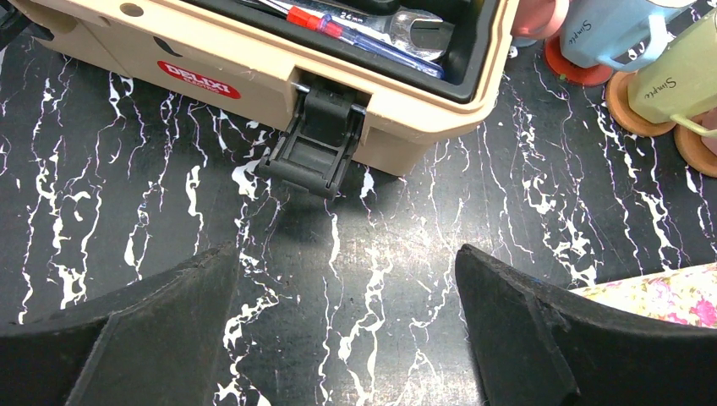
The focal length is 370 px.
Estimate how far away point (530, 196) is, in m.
0.393
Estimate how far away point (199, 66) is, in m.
0.289
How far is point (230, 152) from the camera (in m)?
0.380
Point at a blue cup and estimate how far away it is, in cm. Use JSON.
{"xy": [608, 24], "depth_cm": 35.9}
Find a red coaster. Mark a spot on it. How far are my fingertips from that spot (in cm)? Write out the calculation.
Where the fingertips would meet: at (346, 250), depth ≈ 14.9 cm
Red coaster: at (591, 76), depth ≈ 43.0 cm
Ahead = object depth - fingertip depth = 43.0 - 14.9 = 28.1 cm
Right of the fingertips ≈ 28.7 cm
Down from the fingertips ≈ -17.2 cm
Distance = sqrt(ahead^2 + right^2 + down^2) = sqrt(28.1^2 + 28.7^2 + (-17.2)^2) = 43.7 cm
